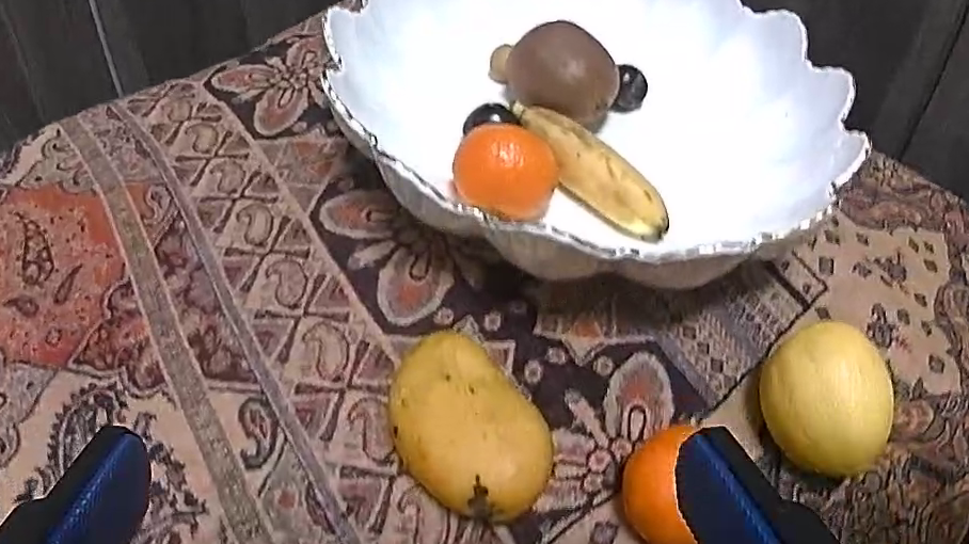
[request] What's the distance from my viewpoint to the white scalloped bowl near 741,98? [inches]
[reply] 14.0 inches
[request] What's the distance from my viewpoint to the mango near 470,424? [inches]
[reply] 8.3 inches
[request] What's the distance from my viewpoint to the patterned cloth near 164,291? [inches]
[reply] 11.4 inches
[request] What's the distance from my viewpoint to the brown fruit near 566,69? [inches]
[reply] 12.8 inches
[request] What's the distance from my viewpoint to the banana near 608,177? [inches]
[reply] 11.5 inches
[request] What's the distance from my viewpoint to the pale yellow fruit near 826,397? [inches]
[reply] 7.9 inches
